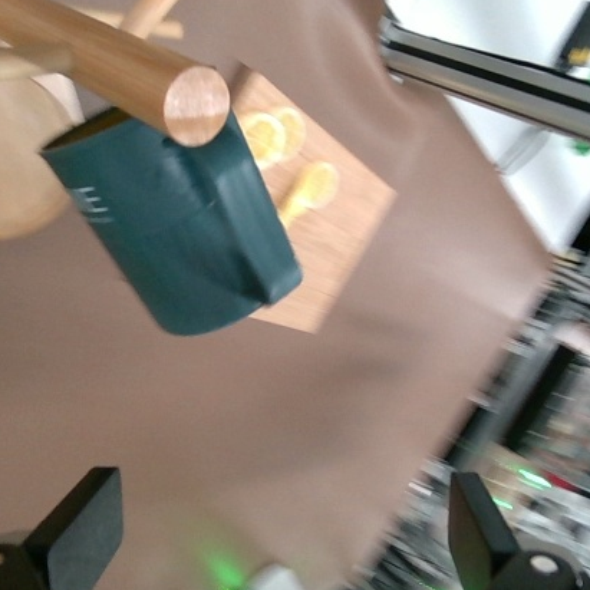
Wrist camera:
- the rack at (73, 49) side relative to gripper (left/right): left
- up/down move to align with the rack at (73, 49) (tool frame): up by 0.14m
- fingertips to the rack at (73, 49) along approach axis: 0.04m
